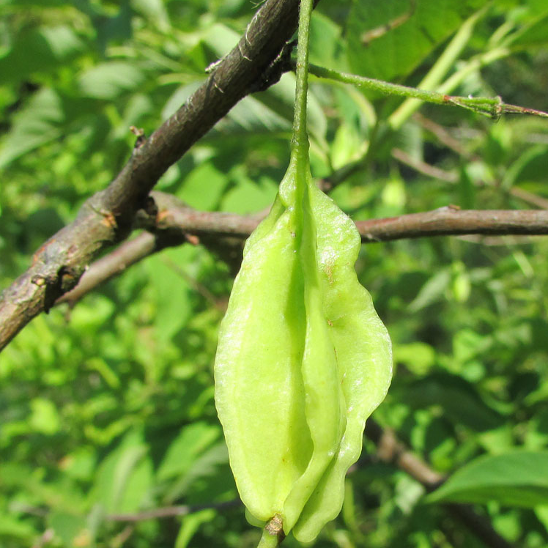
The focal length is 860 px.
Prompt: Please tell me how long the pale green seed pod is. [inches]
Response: 1.4

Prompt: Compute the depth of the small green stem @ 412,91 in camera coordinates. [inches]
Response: 2.8

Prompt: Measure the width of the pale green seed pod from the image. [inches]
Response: 0.6

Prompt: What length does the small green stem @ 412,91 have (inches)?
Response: 0.7

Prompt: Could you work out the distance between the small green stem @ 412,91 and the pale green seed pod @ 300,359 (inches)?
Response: 1.1

